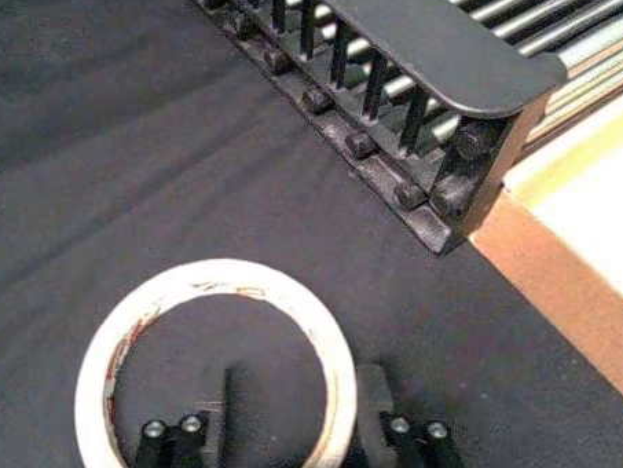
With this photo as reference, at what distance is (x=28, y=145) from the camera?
0.792ft

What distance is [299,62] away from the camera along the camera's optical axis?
0.809 feet

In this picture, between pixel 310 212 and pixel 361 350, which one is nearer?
pixel 361 350

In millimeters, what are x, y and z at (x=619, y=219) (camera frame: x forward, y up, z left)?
(229, 6, -125)

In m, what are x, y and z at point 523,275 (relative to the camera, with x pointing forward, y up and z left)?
(0.205, -0.015, -0.078)

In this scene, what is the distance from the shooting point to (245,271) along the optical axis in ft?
0.66

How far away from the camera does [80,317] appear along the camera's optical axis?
0.20 m

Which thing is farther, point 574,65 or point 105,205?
point 105,205

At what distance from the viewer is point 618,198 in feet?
0.77

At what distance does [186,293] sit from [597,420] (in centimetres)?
14.8

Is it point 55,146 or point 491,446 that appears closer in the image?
point 491,446

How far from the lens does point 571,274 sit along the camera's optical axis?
7.19 inches

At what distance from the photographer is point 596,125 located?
20.2 cm

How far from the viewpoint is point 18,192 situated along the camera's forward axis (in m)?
0.23

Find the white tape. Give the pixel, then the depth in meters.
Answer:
(215, 277), 0.202 meters

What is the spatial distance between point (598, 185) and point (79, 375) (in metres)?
0.22

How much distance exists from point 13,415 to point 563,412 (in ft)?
0.61

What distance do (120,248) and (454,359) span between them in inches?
5.31
